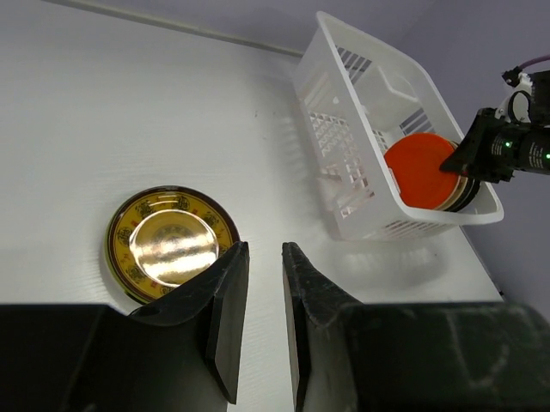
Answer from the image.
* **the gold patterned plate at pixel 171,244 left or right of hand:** left
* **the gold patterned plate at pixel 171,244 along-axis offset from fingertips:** 5.2 inches
